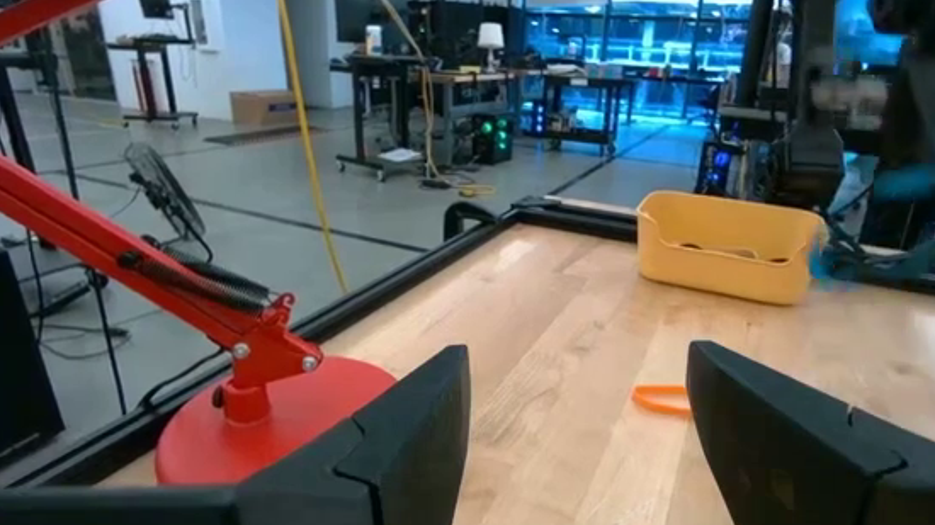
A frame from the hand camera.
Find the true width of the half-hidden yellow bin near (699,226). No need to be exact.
18 centimetres
